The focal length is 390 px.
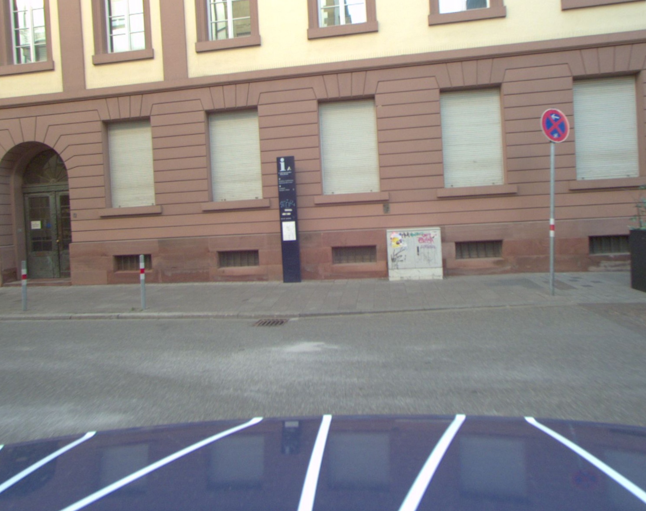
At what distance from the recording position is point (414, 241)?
828 cm

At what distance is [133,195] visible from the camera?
9723 millimetres

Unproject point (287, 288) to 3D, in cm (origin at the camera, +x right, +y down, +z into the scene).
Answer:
(-77, 70, 886)

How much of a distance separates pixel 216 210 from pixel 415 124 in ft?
16.0

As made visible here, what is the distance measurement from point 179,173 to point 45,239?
19.0ft

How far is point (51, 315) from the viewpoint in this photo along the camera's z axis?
7.90 m

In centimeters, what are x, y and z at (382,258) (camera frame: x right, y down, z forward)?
(132, 4, 868)

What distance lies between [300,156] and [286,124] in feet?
2.66

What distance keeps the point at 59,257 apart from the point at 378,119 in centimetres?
914

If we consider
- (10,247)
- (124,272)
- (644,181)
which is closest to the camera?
(644,181)

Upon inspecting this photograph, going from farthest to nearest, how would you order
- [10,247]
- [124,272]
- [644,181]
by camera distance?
[10,247] > [124,272] > [644,181]

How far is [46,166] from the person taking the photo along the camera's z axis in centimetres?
1184

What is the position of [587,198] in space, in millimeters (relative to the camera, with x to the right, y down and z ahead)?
(5468, -1192, 7983)

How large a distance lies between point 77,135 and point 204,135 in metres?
3.32

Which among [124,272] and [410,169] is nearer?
[410,169]

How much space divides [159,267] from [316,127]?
499 centimetres

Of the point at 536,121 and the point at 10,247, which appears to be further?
the point at 10,247

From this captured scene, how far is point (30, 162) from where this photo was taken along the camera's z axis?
1054cm

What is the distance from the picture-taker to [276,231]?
9.10 meters

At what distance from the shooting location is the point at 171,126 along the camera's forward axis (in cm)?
915

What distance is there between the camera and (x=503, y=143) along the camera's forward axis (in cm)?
824

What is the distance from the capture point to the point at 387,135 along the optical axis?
8435 mm
